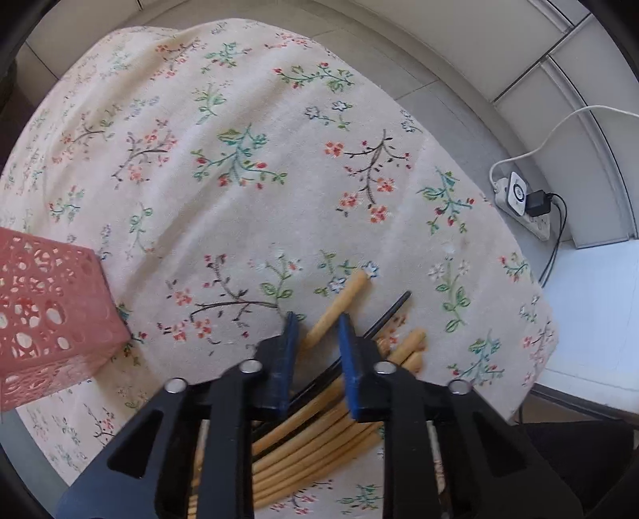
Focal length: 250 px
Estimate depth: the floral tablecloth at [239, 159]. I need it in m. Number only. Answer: 0.126
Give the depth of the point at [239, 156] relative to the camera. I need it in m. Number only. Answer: 0.126
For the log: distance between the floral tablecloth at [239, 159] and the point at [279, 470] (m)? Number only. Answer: 0.190
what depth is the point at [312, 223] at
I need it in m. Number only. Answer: 0.127
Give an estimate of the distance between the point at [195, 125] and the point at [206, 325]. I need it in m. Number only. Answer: 0.122
